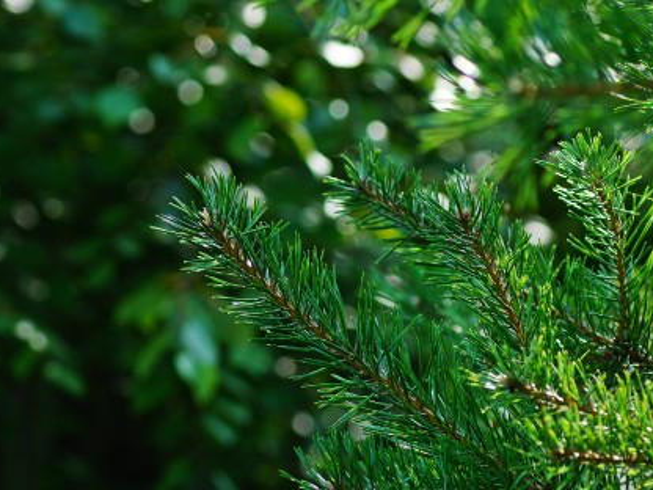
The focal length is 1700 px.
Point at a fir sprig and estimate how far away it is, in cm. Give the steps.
Pixel: (328, 327)
Endpoints: (178, 201), (504, 478)
Size in pixels = √((504 − 178)² + (478 − 201)²) = 428 px
Physical size ≈ 25.0 cm
Depth = focal length × physical size / size in pixels = 1700 × 25.0 / 428 = 99.3 cm
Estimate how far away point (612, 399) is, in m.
0.906
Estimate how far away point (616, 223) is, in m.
1.003
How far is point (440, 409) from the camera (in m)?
0.992
